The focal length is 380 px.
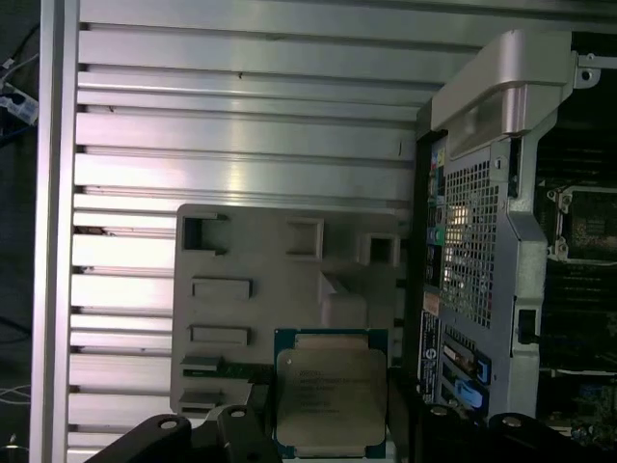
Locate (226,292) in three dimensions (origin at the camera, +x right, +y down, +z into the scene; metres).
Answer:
(-0.078, 0.053, 0.360)

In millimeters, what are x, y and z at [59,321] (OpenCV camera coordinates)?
(-246, 84, 372)

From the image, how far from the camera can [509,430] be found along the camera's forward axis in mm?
98

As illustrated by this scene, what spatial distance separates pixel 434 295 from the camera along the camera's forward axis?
339 mm

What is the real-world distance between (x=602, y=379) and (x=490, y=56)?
0.869 feet

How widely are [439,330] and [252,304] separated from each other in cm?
17.7

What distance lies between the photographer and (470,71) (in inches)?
9.88

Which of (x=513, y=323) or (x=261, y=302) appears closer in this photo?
(x=513, y=323)

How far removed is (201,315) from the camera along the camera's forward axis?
371 millimetres

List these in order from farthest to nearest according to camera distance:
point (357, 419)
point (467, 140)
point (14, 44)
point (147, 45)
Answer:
1. point (14, 44)
2. point (147, 45)
3. point (467, 140)
4. point (357, 419)

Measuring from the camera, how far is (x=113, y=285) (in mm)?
375

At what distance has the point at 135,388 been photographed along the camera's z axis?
0.38 metres

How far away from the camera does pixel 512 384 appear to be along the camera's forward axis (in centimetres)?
21.6

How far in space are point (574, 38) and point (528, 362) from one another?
18.4 cm

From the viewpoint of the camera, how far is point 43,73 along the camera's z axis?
366 millimetres

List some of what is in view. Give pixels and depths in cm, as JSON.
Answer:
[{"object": "cpu", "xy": [332, 400], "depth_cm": 14.2}]

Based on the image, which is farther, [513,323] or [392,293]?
[392,293]

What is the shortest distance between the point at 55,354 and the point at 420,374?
36.0cm
